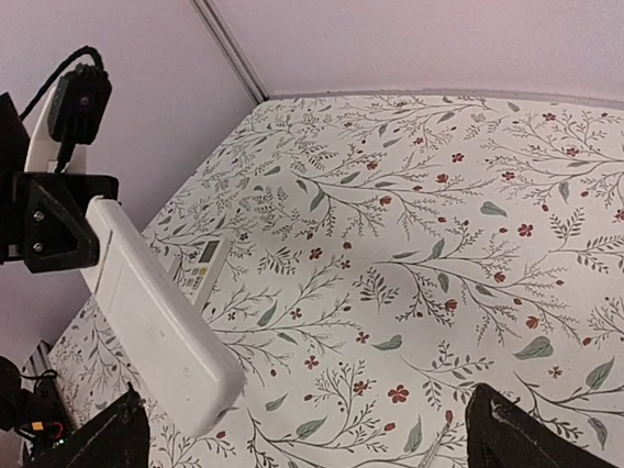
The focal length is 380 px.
The camera sees the point at <494, 171> at a depth of 40 cm.
The estimated depth of the point at <456, 170> from the camera is 42 cm.
The real-world distance between the point at <74, 198> and the point at <517, 2> is approximately 54 cm.
